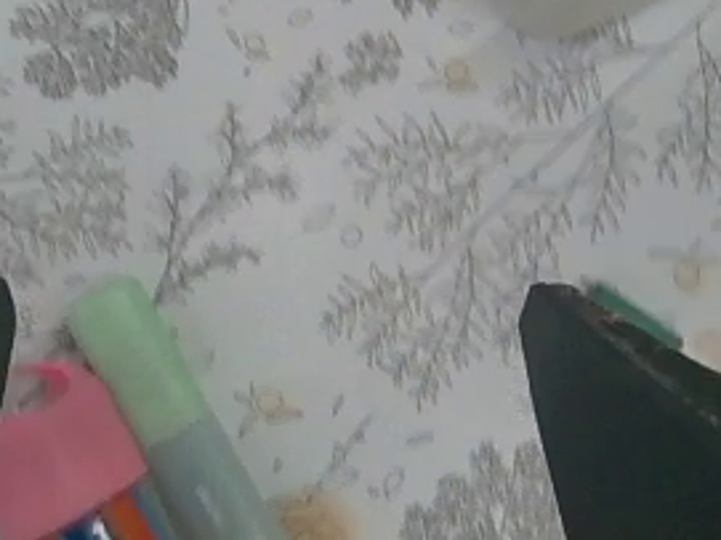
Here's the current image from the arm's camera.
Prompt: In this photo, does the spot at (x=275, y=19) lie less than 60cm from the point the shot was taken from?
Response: yes

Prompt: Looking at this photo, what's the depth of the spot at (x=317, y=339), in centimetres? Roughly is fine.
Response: 32

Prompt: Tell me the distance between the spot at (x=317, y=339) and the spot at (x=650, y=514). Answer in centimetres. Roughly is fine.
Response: 21

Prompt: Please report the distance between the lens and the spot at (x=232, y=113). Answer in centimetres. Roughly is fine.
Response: 32

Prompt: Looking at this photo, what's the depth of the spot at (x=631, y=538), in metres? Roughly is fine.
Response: 0.11

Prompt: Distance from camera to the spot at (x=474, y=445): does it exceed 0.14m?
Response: yes

